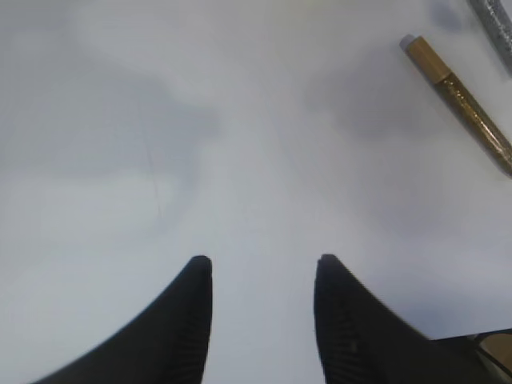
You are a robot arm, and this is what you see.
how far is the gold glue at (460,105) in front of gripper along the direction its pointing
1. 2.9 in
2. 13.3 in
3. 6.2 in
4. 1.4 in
3.
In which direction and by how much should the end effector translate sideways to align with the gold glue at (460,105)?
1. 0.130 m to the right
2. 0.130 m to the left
1.
